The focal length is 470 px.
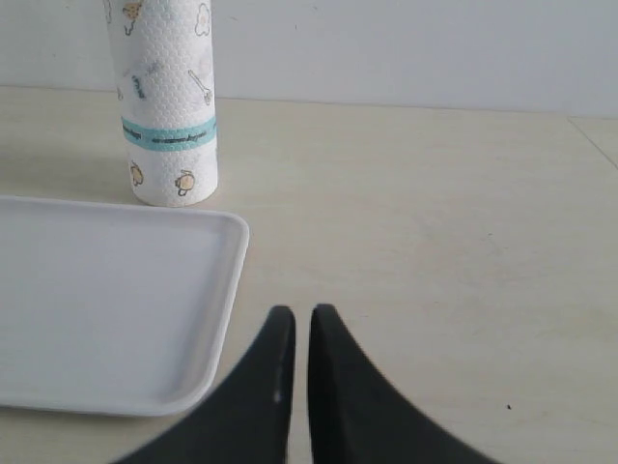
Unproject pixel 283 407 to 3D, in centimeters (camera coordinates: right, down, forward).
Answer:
(-0.4, 3.1, 7.6)

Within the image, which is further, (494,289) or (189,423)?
(494,289)

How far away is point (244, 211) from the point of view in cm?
44.9

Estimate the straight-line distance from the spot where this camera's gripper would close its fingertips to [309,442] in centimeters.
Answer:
18.2

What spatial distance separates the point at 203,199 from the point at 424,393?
269 mm

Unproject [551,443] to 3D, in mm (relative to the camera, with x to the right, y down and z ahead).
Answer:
(139, 132, 274)

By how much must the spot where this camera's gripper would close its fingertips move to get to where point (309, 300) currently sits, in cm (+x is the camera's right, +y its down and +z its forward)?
(0.2, 3.5, 23.8)

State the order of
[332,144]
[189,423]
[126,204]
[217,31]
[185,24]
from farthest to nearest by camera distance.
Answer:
[217,31] > [332,144] > [126,204] > [185,24] > [189,423]

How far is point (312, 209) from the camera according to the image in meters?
0.457

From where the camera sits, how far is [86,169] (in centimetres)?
49.9

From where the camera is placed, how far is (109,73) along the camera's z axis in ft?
2.149

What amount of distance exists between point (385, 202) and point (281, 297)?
165mm

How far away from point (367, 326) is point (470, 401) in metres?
0.081

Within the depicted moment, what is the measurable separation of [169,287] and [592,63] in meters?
0.592

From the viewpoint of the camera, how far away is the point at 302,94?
0.660m

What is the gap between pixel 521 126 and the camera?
63.3 cm

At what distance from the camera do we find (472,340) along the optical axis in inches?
13.12

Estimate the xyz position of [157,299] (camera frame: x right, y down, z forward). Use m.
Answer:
(-0.110, 0.064, 0.351)

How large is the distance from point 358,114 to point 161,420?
0.471 metres

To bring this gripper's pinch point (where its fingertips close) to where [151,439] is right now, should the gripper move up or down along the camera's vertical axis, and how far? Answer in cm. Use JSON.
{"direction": "down", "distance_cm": 9.4}

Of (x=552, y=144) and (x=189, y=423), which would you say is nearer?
(x=189, y=423)

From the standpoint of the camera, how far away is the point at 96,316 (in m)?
0.336

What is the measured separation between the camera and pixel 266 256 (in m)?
0.397

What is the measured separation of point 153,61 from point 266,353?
1.099 feet

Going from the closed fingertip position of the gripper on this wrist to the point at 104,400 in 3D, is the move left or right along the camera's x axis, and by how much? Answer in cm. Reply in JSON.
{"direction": "left", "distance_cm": 11.9}

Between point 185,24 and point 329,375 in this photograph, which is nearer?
point 329,375

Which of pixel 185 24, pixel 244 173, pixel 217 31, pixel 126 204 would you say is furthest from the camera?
pixel 217 31
